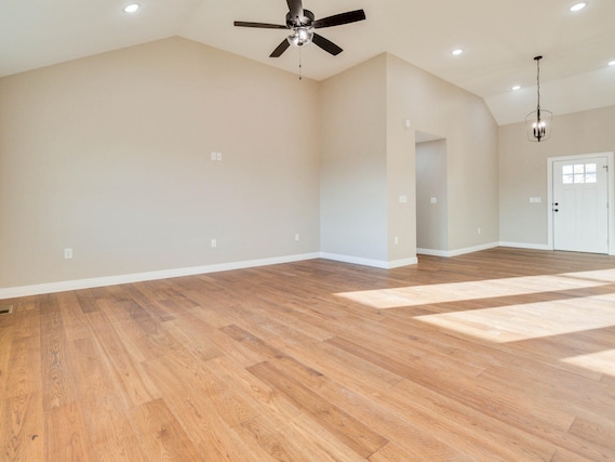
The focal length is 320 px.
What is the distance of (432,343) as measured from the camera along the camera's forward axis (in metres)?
2.42

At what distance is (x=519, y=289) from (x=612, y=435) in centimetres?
283

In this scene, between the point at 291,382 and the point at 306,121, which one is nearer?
the point at 291,382

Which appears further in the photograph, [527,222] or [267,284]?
[527,222]

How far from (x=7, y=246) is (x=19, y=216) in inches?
14.1

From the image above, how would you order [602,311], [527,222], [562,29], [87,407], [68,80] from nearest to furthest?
[87,407] → [602,311] → [68,80] → [562,29] → [527,222]

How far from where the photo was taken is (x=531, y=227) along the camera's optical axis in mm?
7714

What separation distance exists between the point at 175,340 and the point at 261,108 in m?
4.33

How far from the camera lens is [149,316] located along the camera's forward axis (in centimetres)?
299

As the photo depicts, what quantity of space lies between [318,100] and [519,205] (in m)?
5.39

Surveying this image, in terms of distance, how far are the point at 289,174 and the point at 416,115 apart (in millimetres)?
2492

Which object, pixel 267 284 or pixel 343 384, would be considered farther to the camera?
pixel 267 284

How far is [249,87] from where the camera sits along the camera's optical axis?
5.41 meters

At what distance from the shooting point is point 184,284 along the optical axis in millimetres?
4277

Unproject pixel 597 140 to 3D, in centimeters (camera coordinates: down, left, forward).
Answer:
(-184, -586, 681)

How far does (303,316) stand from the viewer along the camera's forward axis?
9.88 feet

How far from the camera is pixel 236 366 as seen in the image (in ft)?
6.67

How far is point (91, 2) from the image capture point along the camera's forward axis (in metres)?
2.86

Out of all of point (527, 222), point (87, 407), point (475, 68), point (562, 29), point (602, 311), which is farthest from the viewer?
point (527, 222)

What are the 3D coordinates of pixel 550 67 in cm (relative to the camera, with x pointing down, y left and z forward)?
(-294, -436, 600)

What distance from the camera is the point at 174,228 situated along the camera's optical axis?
15.4 feet

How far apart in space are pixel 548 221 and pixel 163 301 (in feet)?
26.6

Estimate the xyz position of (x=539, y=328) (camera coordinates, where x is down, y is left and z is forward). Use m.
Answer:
(0.79, -1.89, 2.72)
